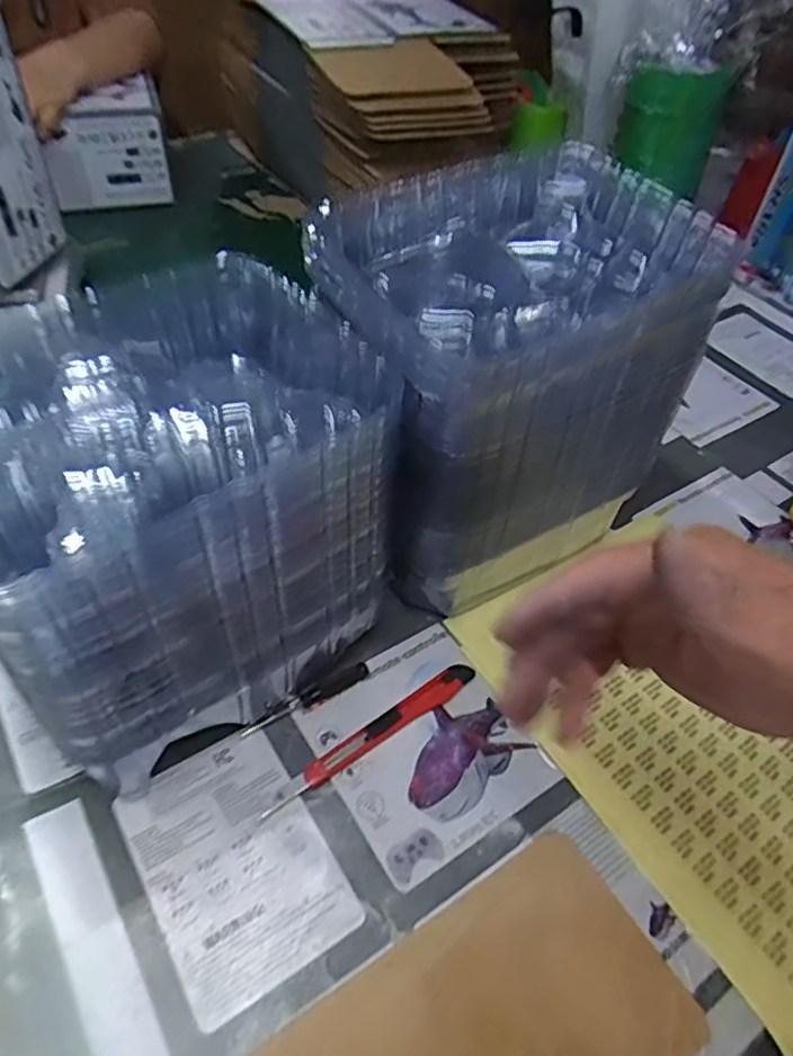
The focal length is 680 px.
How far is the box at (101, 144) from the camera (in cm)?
86.1
